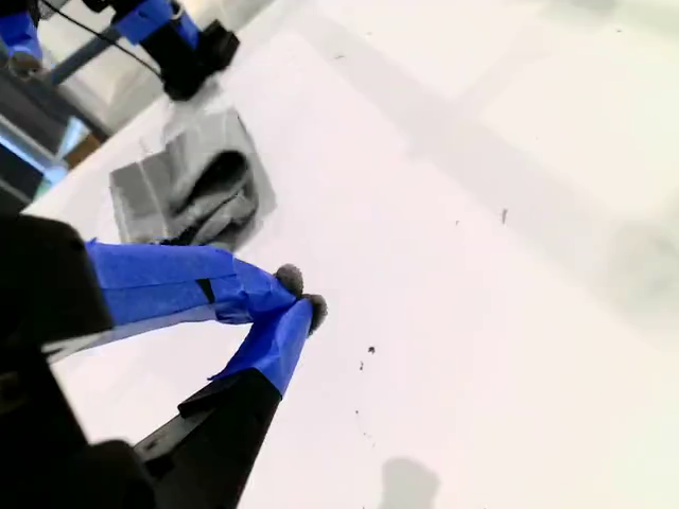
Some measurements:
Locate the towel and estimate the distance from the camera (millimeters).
x=192, y=186, 338 millimeters
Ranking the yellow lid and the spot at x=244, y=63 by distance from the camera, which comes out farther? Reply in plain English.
I can't spot any yellow lid.
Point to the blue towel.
No blue towel in view, so I can't say.
